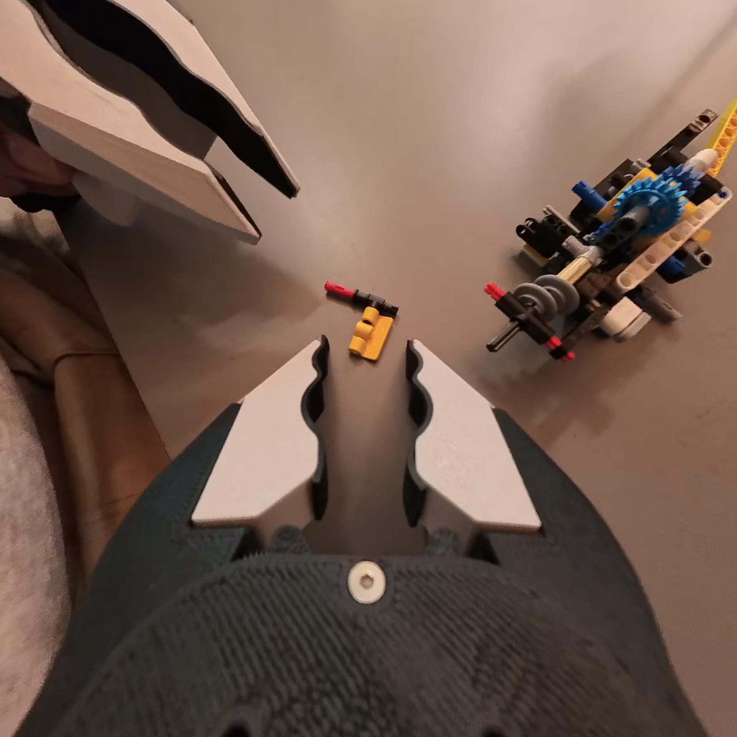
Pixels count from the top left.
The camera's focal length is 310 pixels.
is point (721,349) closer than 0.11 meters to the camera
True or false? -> False.
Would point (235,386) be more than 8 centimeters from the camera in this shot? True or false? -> True.
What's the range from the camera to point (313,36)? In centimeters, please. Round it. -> 22 centimeters.
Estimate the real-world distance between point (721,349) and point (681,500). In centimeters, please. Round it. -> 8 centimeters.
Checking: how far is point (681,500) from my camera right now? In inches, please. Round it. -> 5 inches.
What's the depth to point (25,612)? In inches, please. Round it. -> 4 inches.
